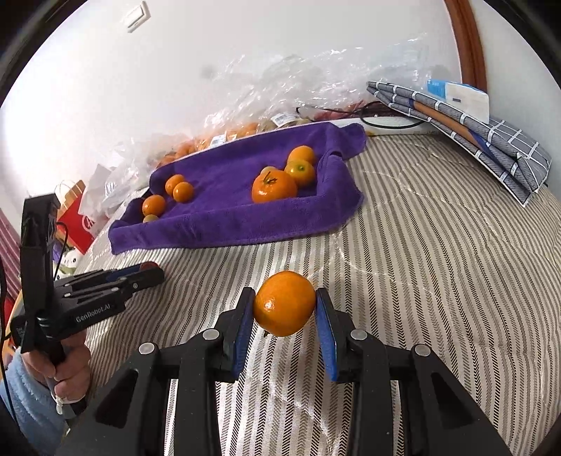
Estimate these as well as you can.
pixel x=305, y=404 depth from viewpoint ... 0.09 metres
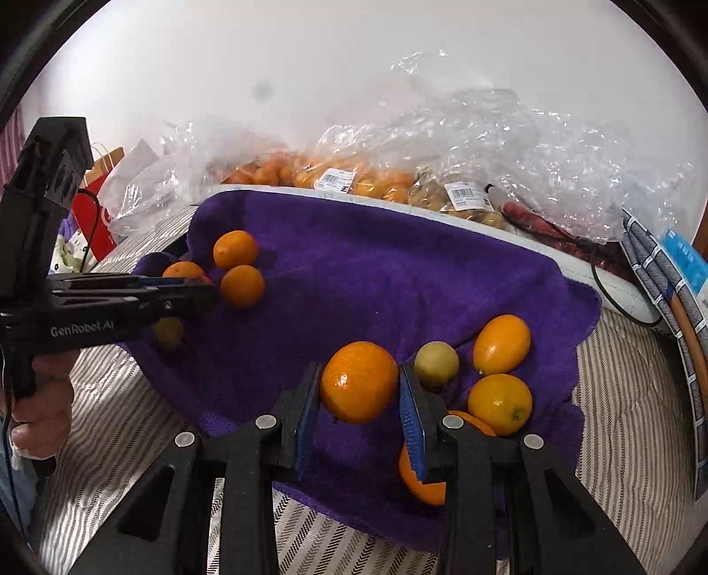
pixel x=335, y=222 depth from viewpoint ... 0.25 metres
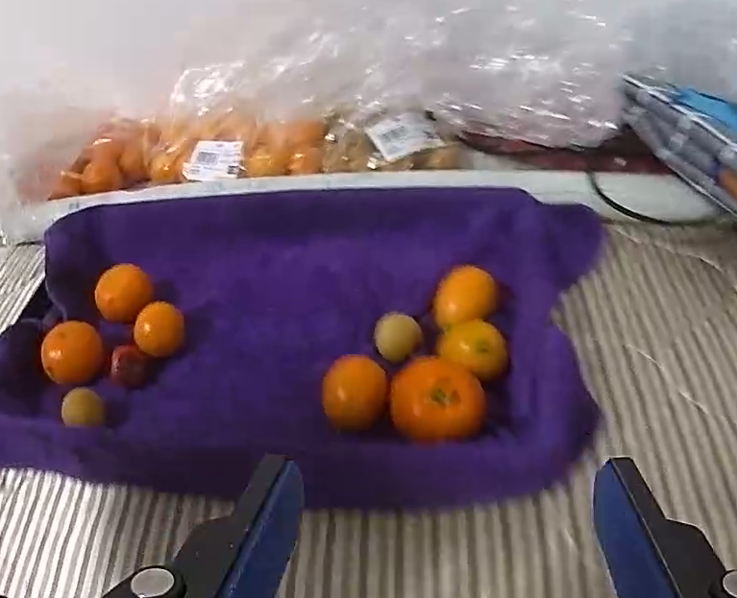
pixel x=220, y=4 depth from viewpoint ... 0.50 metres
